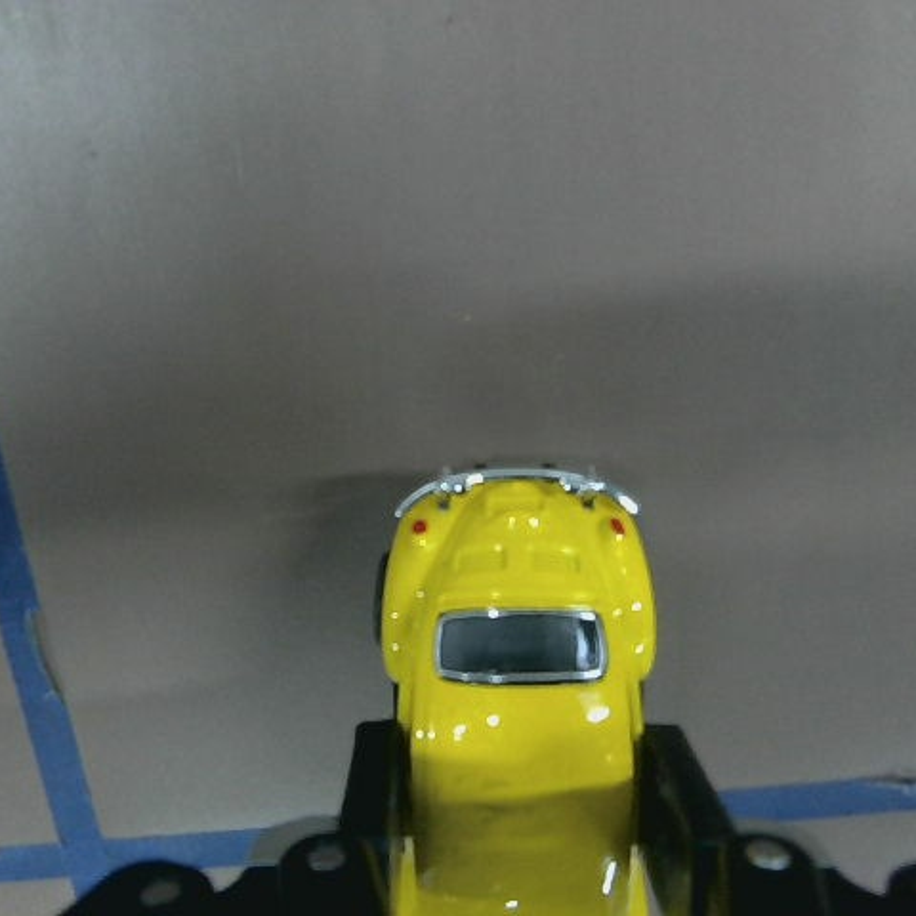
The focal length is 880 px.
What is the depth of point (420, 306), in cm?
16.9
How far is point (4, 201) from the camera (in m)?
0.16
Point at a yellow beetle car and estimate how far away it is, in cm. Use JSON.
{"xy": [516, 605], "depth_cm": 14.1}
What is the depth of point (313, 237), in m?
0.17
